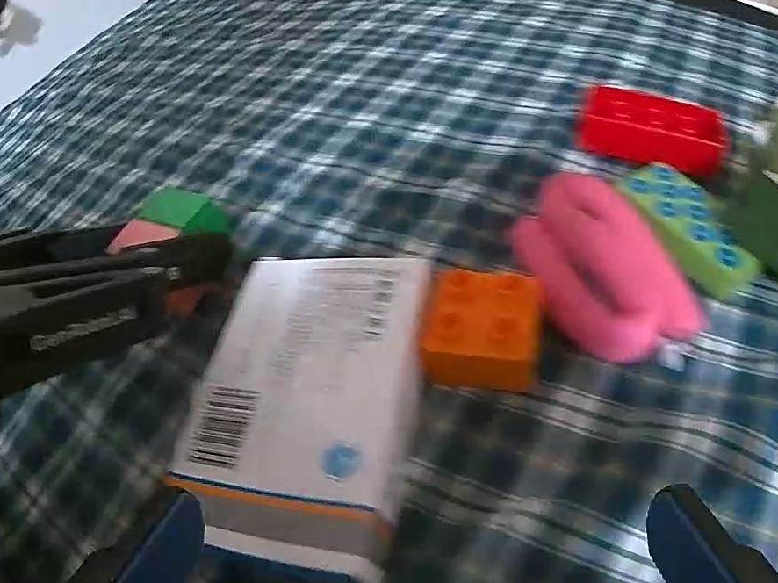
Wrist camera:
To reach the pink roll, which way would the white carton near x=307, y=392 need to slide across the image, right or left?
right
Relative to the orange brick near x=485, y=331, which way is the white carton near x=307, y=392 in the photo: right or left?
left
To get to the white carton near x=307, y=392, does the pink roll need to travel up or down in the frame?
down
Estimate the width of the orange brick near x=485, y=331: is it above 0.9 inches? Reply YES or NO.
YES
